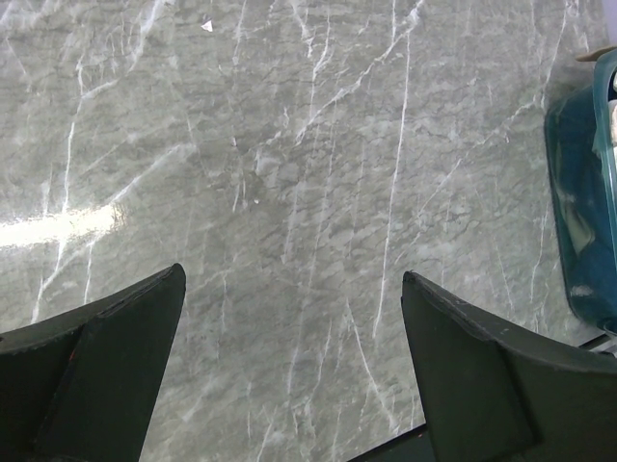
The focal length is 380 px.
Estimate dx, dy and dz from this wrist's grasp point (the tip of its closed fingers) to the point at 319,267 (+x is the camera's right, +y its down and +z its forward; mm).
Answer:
(18, 14, 204)

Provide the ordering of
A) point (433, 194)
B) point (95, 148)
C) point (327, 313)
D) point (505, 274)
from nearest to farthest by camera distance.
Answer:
point (95, 148), point (327, 313), point (433, 194), point (505, 274)

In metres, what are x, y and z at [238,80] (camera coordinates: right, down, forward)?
(-0.061, -0.137, 0.336)

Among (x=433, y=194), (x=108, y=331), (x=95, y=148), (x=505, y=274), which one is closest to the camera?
(x=108, y=331)

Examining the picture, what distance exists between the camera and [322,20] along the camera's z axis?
0.373m

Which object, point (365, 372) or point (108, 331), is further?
point (365, 372)

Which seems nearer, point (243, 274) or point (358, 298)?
point (243, 274)

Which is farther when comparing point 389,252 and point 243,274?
point 389,252

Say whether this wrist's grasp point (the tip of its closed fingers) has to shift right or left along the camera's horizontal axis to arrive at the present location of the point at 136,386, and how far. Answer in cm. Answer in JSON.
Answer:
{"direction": "left", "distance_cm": 4.4}

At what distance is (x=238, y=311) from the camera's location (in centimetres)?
32.2

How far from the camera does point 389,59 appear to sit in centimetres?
40.1

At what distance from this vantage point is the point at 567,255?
1.569ft

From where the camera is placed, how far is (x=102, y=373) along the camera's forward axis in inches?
3.60

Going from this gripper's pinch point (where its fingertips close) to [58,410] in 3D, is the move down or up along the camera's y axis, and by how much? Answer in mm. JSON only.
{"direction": "down", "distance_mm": 18}

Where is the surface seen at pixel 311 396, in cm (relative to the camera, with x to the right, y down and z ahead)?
(0.4, 14.8, 34.2)

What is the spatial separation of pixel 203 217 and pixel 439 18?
35.5 cm

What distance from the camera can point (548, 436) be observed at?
0.201ft

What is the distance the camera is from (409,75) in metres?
0.409

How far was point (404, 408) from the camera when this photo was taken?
37.8 centimetres

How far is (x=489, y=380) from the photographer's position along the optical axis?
0.078 metres

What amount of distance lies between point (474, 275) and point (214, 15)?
0.375 metres

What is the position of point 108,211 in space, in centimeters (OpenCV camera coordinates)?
(-15.3, -1.7, 28.9)

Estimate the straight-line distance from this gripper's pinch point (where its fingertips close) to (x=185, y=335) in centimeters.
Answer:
19.2

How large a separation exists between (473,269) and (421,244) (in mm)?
78

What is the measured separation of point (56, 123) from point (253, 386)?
0.260 metres

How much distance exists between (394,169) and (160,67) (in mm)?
239

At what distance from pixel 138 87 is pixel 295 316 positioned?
0.768 ft
